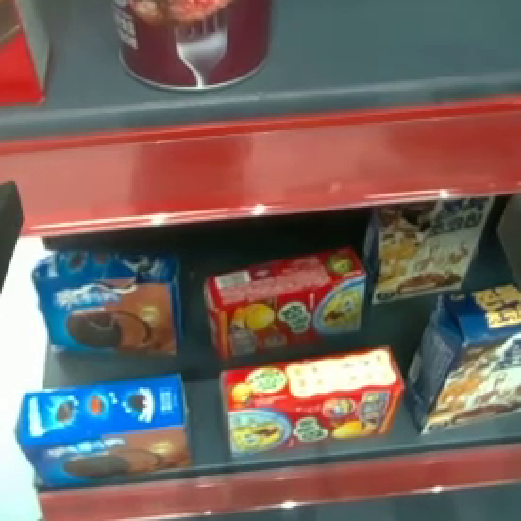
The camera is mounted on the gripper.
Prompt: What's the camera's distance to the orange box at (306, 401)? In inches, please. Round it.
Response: roughly 19 in

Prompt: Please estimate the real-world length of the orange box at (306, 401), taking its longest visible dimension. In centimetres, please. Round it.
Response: roughly 14 cm

